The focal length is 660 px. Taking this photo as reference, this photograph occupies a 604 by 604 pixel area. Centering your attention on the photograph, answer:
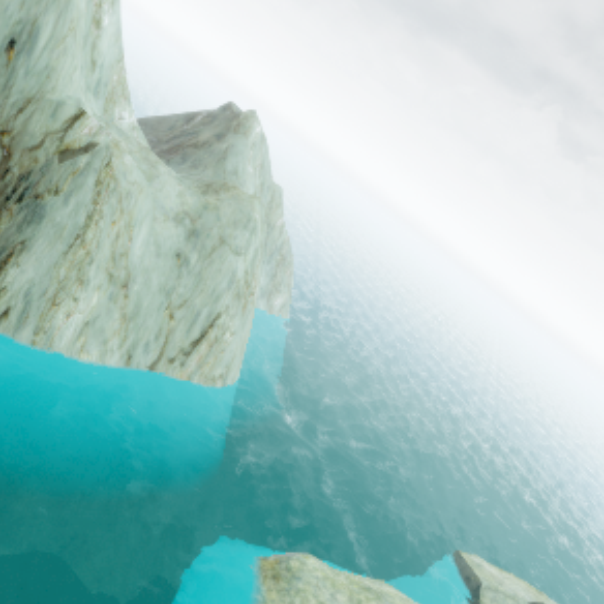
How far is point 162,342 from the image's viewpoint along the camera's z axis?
23.5 metres

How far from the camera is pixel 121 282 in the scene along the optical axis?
2124 centimetres

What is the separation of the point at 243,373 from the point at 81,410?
14.1 meters

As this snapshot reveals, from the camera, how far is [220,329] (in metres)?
25.3

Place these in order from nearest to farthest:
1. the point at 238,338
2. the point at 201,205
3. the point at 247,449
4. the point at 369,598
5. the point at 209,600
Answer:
1. the point at 209,600
2. the point at 369,598
3. the point at 201,205
4. the point at 238,338
5. the point at 247,449

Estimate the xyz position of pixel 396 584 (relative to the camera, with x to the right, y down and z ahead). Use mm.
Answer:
(3484, 10847, 24841)

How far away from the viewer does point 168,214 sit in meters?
23.1

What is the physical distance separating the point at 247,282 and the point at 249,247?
1.41 meters

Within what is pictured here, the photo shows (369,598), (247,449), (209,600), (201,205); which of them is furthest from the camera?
(247,449)

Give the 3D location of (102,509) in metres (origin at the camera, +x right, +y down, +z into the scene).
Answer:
(-7.30, 7.60, 22.68)

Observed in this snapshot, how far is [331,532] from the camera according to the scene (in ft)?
169

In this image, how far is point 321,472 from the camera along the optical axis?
178 feet

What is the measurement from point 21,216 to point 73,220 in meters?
1.48

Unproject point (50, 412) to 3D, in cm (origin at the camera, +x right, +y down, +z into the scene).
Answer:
(-828, 366, 2055)

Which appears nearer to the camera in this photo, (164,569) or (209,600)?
(209,600)

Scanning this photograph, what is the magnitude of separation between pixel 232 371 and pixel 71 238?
9854 mm

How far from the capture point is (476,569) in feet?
87.7

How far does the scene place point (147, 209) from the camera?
70.9ft

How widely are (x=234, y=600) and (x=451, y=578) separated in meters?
13.2

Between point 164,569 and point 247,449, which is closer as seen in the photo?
point 164,569

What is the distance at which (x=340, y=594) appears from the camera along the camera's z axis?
18.1 meters

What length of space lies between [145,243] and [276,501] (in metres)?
22.8
